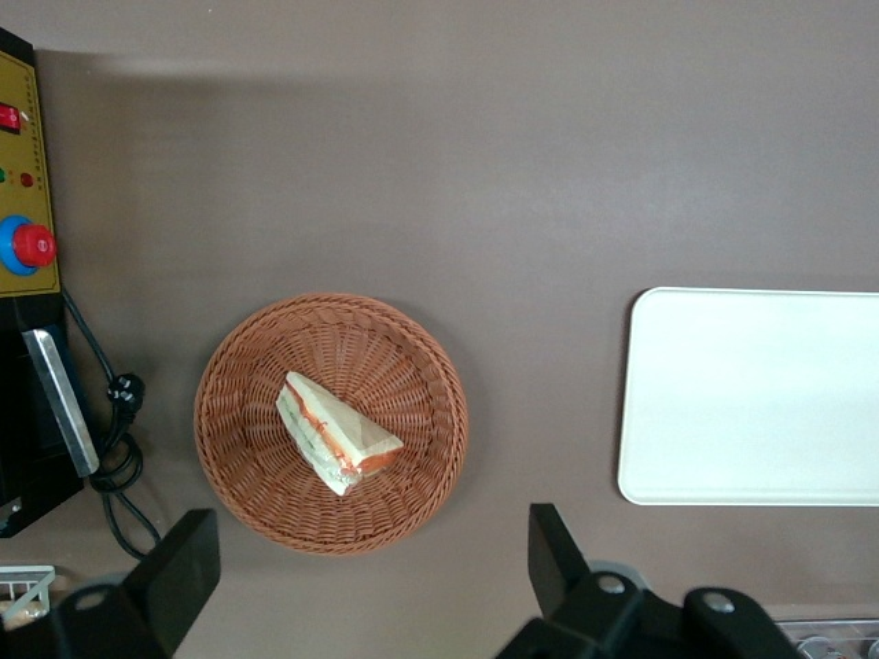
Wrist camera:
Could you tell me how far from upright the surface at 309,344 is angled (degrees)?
87
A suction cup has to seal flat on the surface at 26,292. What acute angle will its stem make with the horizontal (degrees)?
1
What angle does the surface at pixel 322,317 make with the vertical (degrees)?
36
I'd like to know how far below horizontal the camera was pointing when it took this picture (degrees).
83
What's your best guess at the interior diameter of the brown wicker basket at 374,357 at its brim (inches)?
10.7
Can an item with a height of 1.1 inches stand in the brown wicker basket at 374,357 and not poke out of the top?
Yes
